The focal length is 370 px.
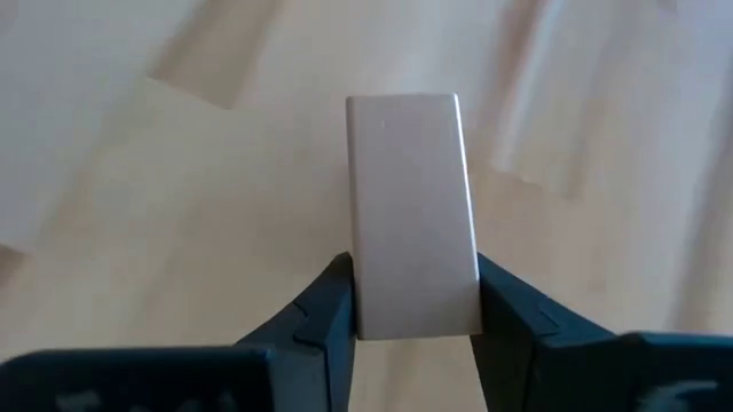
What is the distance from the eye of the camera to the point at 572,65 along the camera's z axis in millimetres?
151

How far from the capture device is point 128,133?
12.7 centimetres

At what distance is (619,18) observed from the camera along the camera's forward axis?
6.17 inches

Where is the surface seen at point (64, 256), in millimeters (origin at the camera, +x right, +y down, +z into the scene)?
(-101, 16, 120)

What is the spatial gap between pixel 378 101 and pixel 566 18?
0.371 feet

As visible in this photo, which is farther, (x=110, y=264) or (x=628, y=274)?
(x=628, y=274)

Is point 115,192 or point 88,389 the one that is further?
point 115,192

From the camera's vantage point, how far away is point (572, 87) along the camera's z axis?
150 millimetres

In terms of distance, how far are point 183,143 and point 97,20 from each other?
0.182 ft

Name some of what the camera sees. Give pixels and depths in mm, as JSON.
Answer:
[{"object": "pale tan block", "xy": [410, 212], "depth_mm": 88}]

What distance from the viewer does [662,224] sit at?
146mm

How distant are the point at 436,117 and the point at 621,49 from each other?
117 mm

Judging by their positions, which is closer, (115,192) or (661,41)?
(115,192)

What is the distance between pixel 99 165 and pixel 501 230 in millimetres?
143

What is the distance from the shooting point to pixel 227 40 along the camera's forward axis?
5.34 inches

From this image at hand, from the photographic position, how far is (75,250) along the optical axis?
0.120 meters

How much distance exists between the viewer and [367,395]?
0.409ft

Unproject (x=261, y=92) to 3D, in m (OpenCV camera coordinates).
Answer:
(-0.041, -0.042, 0.135)
